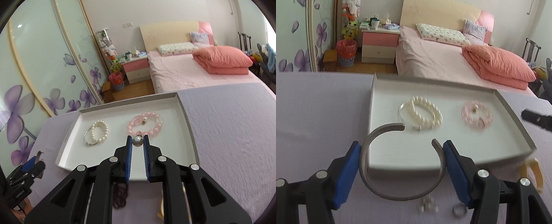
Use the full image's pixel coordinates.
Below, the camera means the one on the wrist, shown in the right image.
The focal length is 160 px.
1. Find the distance between the lilac cloth seen at (x=290, y=117) and the camera. [mm]
~214 mm
2. Find the distance between the white tray seen at (x=514, y=114) and the camera. [mm]
~320 mm
3. Find the distance between point (x=440, y=46) and the camera. [mm]
~1560 mm
4. Find the distance between point (x=460, y=31) and the camera. [mm]
~2018 mm
5. Find the distance between point (x=326, y=58) and the camera. [mm]
~1378 mm
